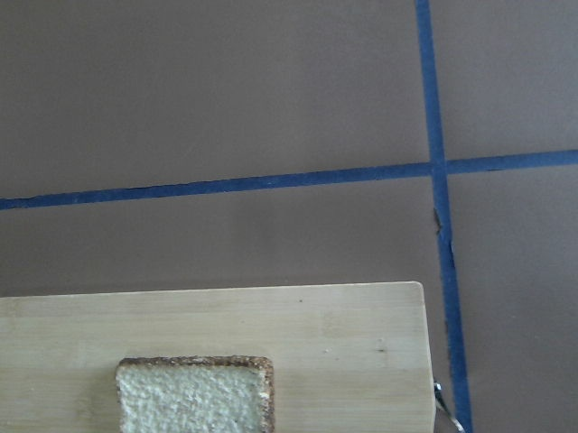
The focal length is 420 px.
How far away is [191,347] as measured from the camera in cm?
29.9

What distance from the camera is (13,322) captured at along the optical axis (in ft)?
1.072

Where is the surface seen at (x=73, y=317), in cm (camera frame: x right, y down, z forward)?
(-16.6, 7.9, 31.9)

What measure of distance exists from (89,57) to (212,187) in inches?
6.69

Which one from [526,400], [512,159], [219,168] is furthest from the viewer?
[219,168]

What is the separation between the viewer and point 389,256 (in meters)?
0.297

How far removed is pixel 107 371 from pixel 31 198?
165 millimetres

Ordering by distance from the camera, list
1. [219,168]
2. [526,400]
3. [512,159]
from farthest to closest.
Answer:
1. [219,168]
2. [512,159]
3. [526,400]

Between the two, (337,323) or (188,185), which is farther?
(188,185)

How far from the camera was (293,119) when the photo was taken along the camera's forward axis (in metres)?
0.326

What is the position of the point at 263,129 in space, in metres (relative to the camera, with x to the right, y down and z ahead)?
(-0.021, -0.068, 0.329)

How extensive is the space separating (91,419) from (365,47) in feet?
1.134

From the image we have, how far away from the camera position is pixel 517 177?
0.290 metres

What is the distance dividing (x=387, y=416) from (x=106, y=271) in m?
0.237

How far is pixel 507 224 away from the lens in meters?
0.287

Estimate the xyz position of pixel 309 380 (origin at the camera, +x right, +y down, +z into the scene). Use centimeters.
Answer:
(1.3, 11.1, 28.1)

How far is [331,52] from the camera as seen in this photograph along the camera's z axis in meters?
0.328

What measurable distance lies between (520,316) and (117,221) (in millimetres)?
306

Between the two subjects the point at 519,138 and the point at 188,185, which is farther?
the point at 188,185

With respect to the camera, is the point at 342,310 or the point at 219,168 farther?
the point at 219,168

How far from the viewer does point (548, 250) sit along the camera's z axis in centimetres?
28.0

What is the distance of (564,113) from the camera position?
29.1cm

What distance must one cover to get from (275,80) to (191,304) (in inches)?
7.29
